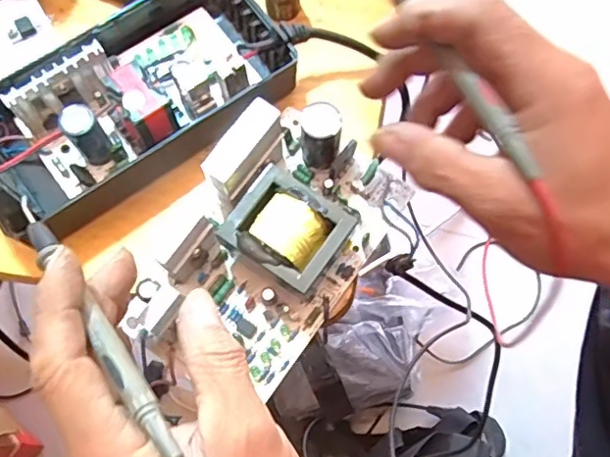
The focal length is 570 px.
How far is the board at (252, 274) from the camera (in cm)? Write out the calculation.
Edge pixels: (266, 102), (266, 401)
True size ≈ 15.3 cm
Size in the image = 401 - 102 = 299 px
Depth = focal length · true size / size in the image = 570 · 15.3 / 299 = 29.2 cm
